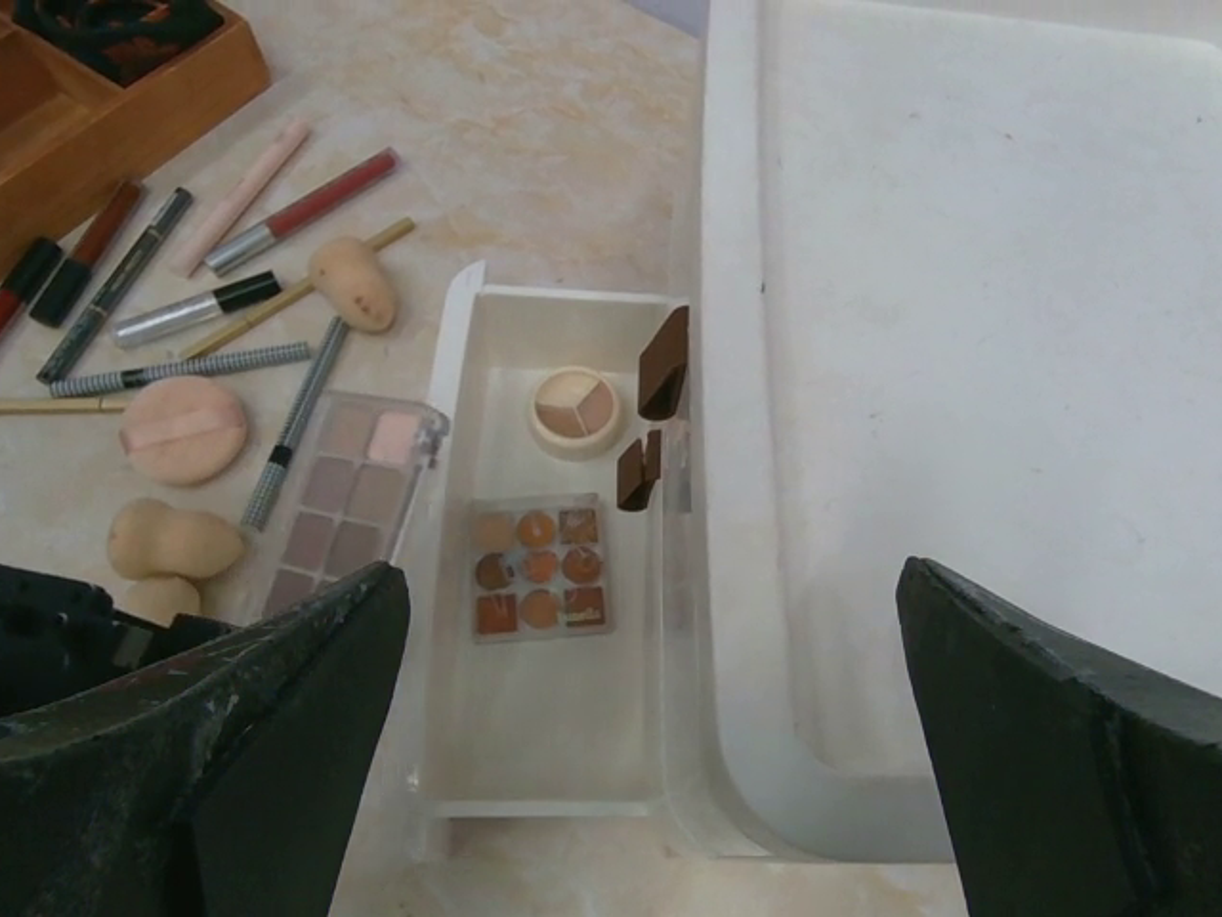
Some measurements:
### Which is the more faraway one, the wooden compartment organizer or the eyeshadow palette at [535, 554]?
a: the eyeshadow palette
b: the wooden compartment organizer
b: the wooden compartment organizer

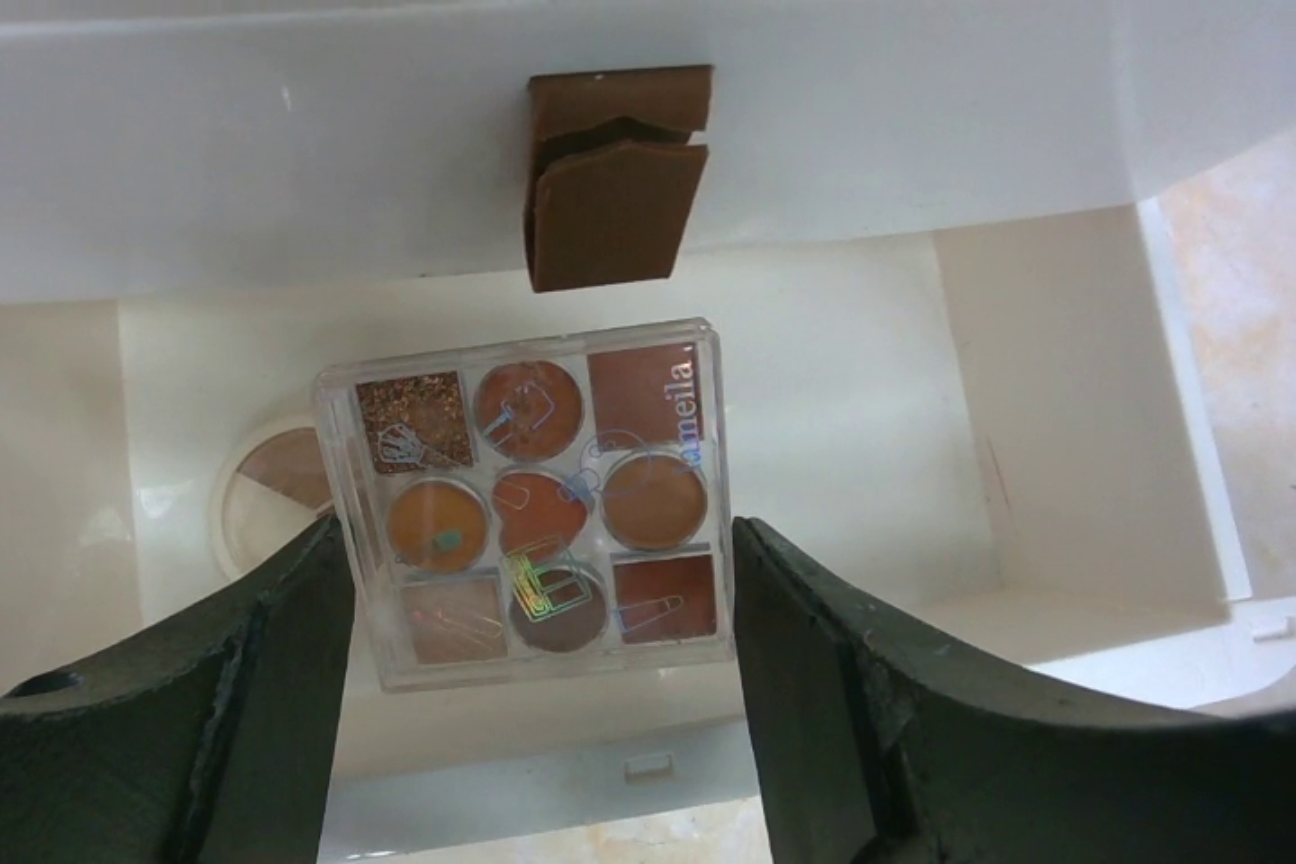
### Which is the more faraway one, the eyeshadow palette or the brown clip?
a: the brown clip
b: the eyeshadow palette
b: the eyeshadow palette

